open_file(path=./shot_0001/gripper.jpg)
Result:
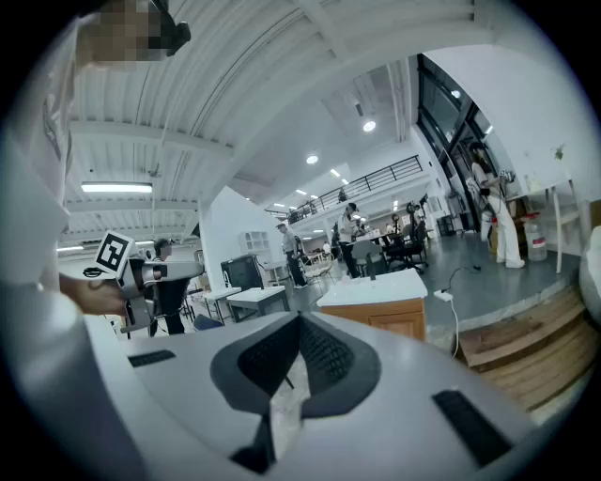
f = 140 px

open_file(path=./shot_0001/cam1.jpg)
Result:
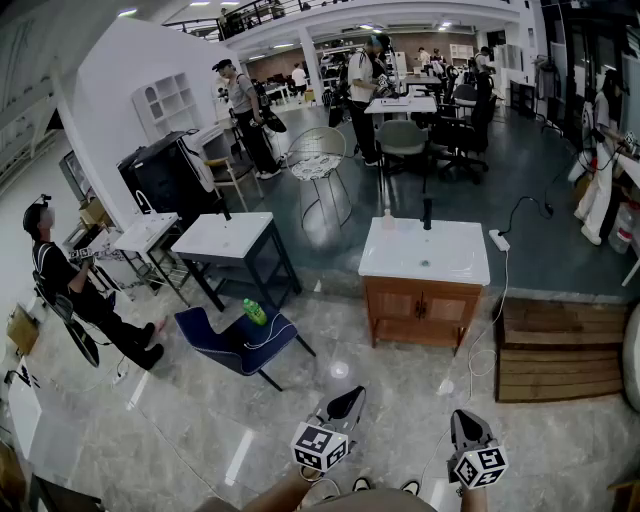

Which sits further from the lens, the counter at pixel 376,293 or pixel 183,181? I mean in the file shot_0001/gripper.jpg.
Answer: Pixel 183,181
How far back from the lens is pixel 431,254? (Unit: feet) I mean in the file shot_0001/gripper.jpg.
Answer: 8.5 ft
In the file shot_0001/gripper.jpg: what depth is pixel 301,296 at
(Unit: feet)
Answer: 8.8 ft
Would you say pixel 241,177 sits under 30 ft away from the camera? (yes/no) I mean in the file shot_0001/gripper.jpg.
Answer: Yes
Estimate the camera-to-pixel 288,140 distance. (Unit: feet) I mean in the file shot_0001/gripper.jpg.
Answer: 16.5 ft
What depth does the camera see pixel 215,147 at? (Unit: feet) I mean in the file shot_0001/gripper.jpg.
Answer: 5.2 ft
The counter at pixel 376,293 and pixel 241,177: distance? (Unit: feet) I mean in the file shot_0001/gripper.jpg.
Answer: 24.7 ft
